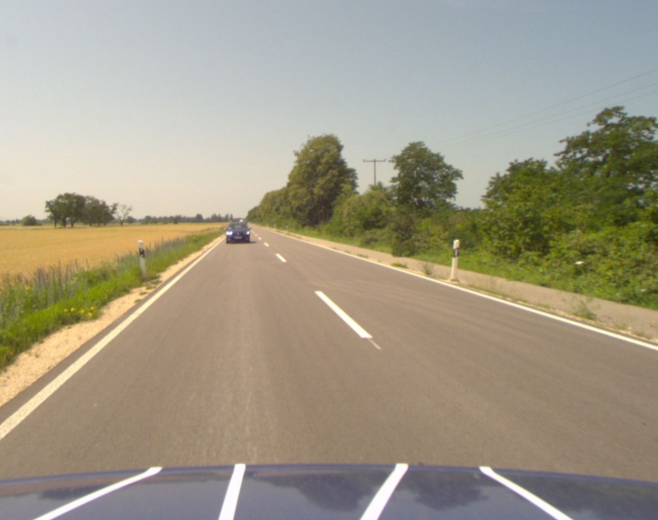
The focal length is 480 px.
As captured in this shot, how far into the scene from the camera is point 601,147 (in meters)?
51.6

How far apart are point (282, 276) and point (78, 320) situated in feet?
23.5

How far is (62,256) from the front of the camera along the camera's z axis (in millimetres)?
28096

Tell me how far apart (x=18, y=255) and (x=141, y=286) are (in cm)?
2392

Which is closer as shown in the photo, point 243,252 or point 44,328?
point 44,328

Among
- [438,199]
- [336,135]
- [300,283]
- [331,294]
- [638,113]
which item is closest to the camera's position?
[331,294]

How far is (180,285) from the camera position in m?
12.1

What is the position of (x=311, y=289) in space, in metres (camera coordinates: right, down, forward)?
(-0.54, 0.68, 11.50)

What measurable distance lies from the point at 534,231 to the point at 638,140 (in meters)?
32.9

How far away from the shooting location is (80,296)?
32.7 feet

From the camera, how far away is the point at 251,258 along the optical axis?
66.2 ft

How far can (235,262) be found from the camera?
61.8ft

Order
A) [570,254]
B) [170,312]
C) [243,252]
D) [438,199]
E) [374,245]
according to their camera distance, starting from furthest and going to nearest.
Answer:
[438,199]
[374,245]
[243,252]
[570,254]
[170,312]

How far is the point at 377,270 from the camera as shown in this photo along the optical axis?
16.6 metres

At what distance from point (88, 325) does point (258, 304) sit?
3301 millimetres

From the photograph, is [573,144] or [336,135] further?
[336,135]

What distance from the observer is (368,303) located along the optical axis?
978 centimetres

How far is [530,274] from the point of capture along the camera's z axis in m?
16.5

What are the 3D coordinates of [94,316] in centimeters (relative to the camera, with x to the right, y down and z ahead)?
(-414, 100, 781)

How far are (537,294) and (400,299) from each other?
4873mm

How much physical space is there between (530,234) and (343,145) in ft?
207

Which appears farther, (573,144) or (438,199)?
(438,199)

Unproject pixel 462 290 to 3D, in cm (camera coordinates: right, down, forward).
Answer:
(318, 73, 1315)
